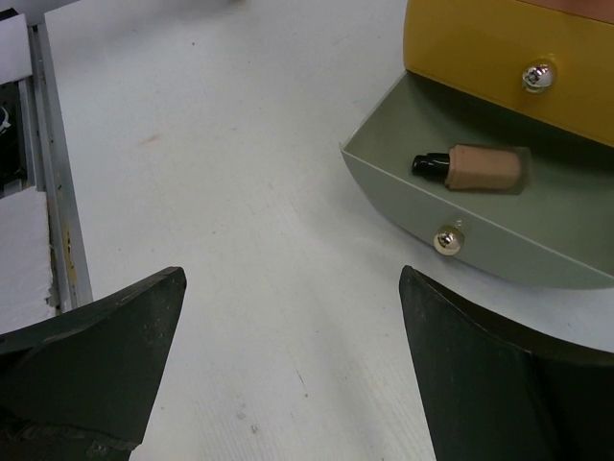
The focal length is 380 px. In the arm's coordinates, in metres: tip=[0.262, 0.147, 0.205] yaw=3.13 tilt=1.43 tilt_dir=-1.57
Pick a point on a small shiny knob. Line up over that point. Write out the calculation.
Small shiny knob: pixel (448, 240)
Spot straight below the gripper: (320, 374)
Gap right in the picture ≈ 0.103 m
Gap up in the picture ≈ 0.085 m
Picture right, in the arm's axes = (cos(yaw), sin(yaw)) = (cos(3.13), sin(3.13)) = (-1.000, 0.012)
Picture up, in the arm's axes = (-sin(yaw), cos(yaw)) = (-0.012, -1.000)
Move = gap right × picture right + gap up × picture up = 0.103 × (-1.000, 0.012) + 0.085 × (-0.012, -1.000) = (-0.104, -0.084) m
Target = tip + move = (0.262, 0.147) + (-0.104, -0.084) = (0.158, 0.063) m
Distance to move = √((-0.104)² + (-0.084)²) = 0.134 m
Lined up before moving (within 0.02 m)? 0.134 ≥ 0.02, so no
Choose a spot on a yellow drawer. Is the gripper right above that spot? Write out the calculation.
Yellow drawer: pixel (472, 45)
Spot straight below the gripper: (320, 374)
Gap right in the picture ≈ 0.126 m
Gap up in the picture ≈ 0.207 m
Picture right, in the arm's axes = (cos(yaw), sin(yaw)) = (cos(3.13), sin(3.13)) = (-1.000, 0.012)
Picture up, in the arm's axes = (-sin(yaw), cos(yaw)) = (-0.012, -1.000)
Move = gap right × picture right + gap up × picture up = 0.126 × (-1.000, 0.012) + 0.207 × (-0.012, -1.000) = (-0.128, -0.205) m
Target = tip + move = (0.262, 0.147) + (-0.128, -0.205) = (0.134, -0.058) m
Distance to move = √((-0.128)² + (-0.205)²) = 0.242 m
Lined up (within 0.02 m)? 0.242 ≥ 0.02, so no
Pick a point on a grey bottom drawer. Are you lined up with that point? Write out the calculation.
Grey bottom drawer: pixel (544, 235)
Spot straight below the gripper: (320, 374)
Gap right in the picture ≈ 0.196 m
Gap up in the picture ≈ 0.105 m
Picture right, in the arm's axes = (cos(yaw), sin(yaw)) = (cos(3.13), sin(3.13)) = (-1.000, 0.012)
Picture up, in the arm's axes = (-sin(yaw), cos(yaw)) = (-0.012, -1.000)
Move = gap right × picture right + gap up × picture up = 0.196 × (-1.000, 0.012) + 0.105 × (-0.012, -1.000) = (-0.197, -0.103) m
Target = tip + move = (0.262, 0.147) + (-0.197, -0.103) = (0.065, 0.044) m
Distance to move = √((-0.197)² + (-0.103)²) = 0.222 m
Lined up (within 0.02 m)? 0.222 ≥ 0.02, so no
